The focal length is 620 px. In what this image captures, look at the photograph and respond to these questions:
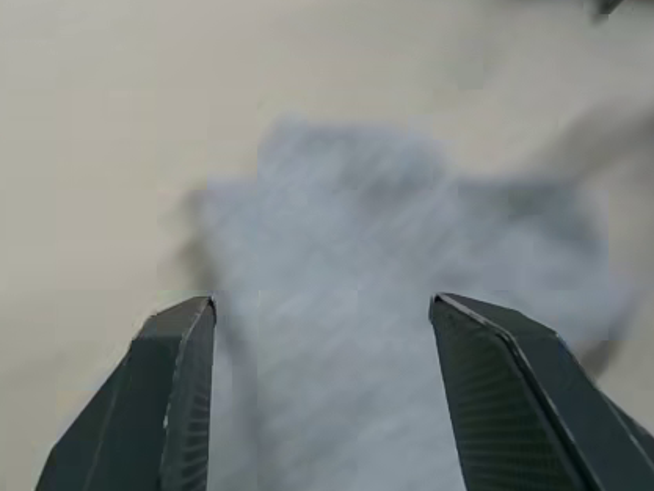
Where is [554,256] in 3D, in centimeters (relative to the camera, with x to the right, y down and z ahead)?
(7.4, 0.4, 21.1)

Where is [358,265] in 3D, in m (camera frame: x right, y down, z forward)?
(0.010, 0.007, 0.199)

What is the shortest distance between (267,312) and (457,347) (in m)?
0.097

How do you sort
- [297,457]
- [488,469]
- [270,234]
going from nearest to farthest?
[488,469], [297,457], [270,234]

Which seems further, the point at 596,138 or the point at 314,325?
the point at 596,138

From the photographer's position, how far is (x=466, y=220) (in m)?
0.218

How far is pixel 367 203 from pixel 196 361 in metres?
0.146

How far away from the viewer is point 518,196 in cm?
22.8

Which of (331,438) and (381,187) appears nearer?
(331,438)

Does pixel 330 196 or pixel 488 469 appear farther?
pixel 330 196

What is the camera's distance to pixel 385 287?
0.636ft

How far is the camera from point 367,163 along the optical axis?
232 mm

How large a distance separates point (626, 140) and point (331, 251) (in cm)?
13.6

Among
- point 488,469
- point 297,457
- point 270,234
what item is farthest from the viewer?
point 270,234

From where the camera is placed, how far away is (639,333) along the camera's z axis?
0.194m

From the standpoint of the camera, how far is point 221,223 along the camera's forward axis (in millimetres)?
205

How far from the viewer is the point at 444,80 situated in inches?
10.72

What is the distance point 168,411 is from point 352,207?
0.157m

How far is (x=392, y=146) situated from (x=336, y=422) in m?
0.119

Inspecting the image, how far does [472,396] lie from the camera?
86 mm

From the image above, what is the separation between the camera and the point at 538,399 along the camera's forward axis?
6.9cm

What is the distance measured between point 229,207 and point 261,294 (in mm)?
39

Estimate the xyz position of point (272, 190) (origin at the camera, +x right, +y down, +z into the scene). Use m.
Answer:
(-0.020, -0.019, 0.218)
